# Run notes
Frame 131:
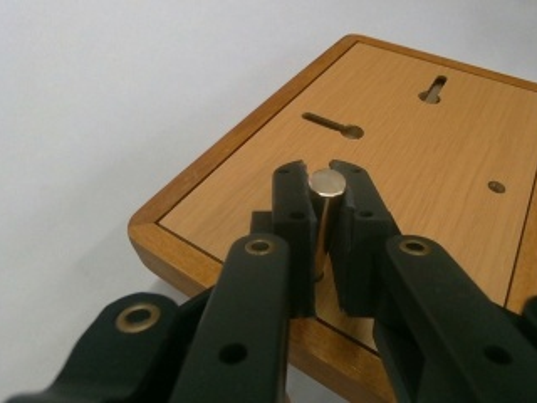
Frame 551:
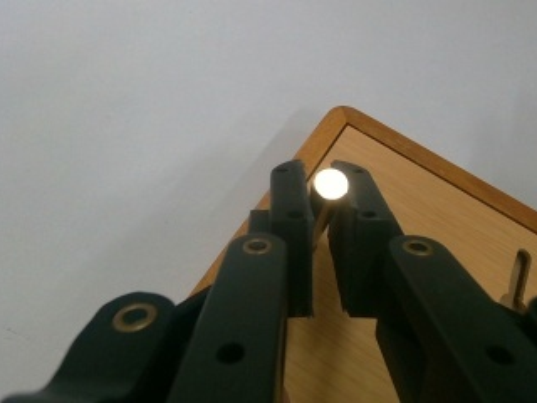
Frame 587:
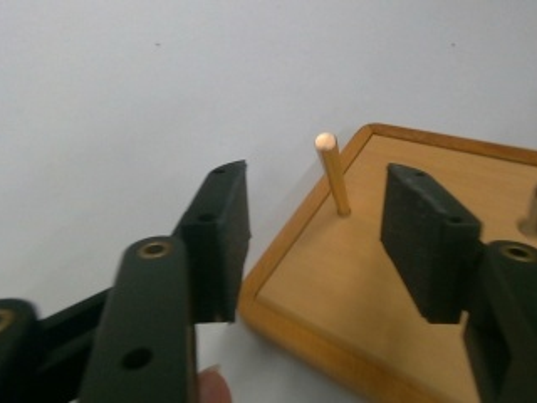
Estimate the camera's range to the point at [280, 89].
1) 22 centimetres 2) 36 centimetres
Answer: 1) 22 centimetres
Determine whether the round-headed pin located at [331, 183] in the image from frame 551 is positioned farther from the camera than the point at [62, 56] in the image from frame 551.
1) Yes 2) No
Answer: 2) No
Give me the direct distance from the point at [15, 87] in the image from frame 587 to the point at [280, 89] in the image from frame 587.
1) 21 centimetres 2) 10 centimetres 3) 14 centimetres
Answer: 3) 14 centimetres
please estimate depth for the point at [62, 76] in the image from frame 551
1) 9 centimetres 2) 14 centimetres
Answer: 2) 14 centimetres
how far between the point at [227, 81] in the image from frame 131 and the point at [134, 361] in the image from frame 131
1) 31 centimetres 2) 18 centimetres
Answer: 2) 18 centimetres
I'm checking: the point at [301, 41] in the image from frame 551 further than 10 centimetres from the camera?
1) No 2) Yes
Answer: 2) Yes
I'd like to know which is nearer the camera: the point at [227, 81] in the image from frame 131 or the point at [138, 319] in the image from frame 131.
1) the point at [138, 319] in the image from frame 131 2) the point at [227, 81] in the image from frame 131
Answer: 1) the point at [138, 319] in the image from frame 131
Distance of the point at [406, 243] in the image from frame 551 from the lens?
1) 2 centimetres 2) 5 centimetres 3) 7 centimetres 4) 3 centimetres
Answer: 3) 7 centimetres
